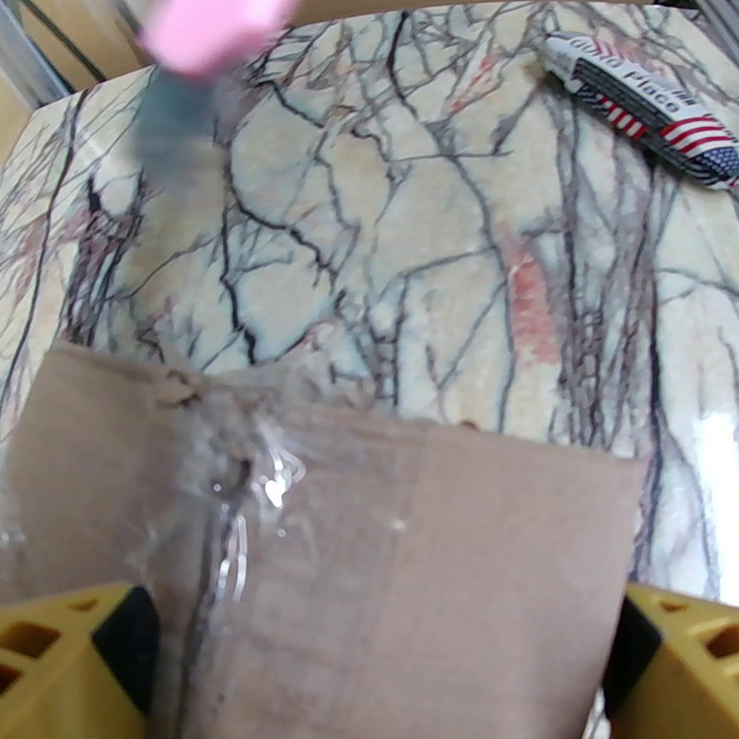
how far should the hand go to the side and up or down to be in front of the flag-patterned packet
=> Jog 0.177 meters right and 0.081 meters up.
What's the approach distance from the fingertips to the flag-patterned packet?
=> The flag-patterned packet: 0.250 meters.
